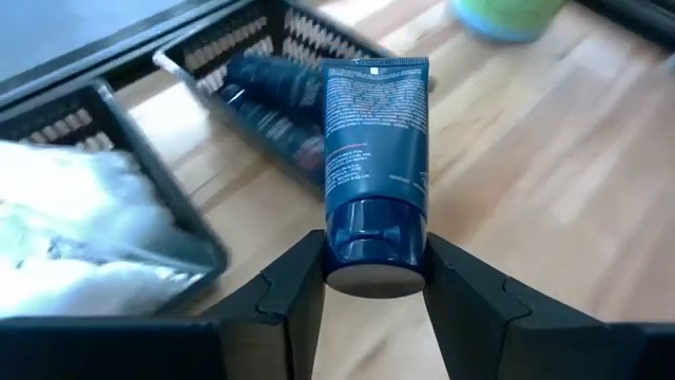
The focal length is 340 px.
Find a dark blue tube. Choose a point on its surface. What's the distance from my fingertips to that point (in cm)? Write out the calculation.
Where the fingertips would meet: pixel (371, 253), depth ≈ 11.0 cm
Dark blue tube: pixel (371, 168), depth ≈ 9.5 cm
Ahead = object depth − fingertip depth = 9.5 − 11.0 = -1.5 cm
Right of the fingertips ≈ -0.1 cm
Down from the fingertips ≈ -2.6 cm
Distance = √(ahead² + right² + down²) = √((-1.5)² + (-0.1)² + (-2.6)²) = 3.0 cm
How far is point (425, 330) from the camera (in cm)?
20.5
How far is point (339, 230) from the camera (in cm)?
9.2
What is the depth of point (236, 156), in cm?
25.4
